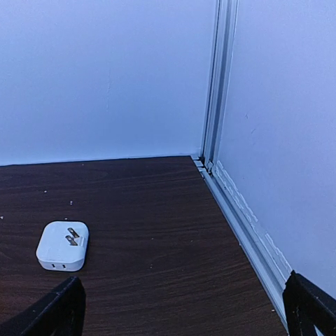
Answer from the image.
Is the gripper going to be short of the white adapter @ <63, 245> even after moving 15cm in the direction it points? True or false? False
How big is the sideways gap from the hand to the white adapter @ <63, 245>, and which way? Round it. Left 13cm
